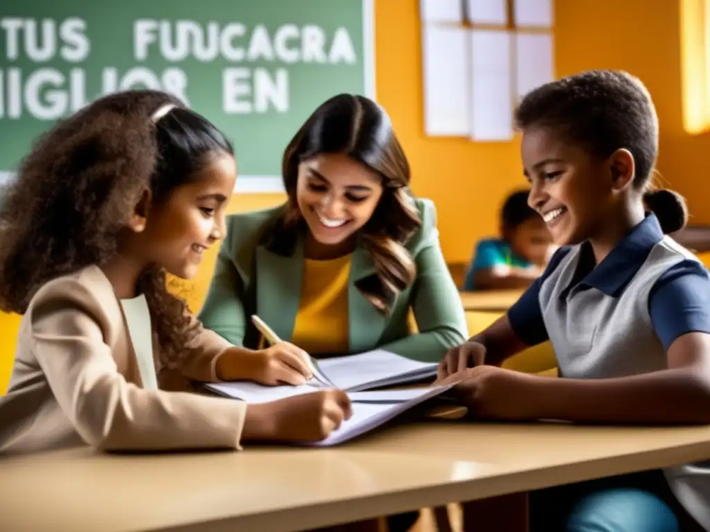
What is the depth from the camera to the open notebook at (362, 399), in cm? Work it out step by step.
Edge pixels: (205, 385), (451, 387)
Real size across the view ≈ 27.9 cm
Size in the image = √((451 - 205)² + (387 - 385)²) = 246 px
Focal length ≈ 960 px
Depth = focal length · real size / size in the image = 960 · 27.9 / 246 = 108.9 cm
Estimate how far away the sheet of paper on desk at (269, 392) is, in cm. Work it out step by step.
Edge pixels: (205, 388), (321, 387)
Real size across the view ≈ 12.9 cm
Size in the image = √((321 - 205)² + (388 - 387)²) = 116 px
Depth = focal length · real size / size in the image = 960 · 12.9 / 116 = 106.8 cm
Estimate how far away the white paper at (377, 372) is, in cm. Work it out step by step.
Edge pixels: (330, 380), (437, 363)
Real size across the view ≈ 13.6 cm
Size in the image = √((437 - 330)² + (380 - 363)²) = 108 px
Depth = focal length · real size / size in the image = 960 · 13.6 / 108 = 120.9 cm
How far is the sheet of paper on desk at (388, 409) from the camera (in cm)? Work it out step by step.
Edge pixels: (320, 446), (443, 385)
Real size across the view ≈ 12.0 cm
Size in the image = √((443 - 320)² + (446 - 385)²) = 137 px
Depth = focal length · real size / size in the image = 960 · 12.0 / 137 = 84.1 cm
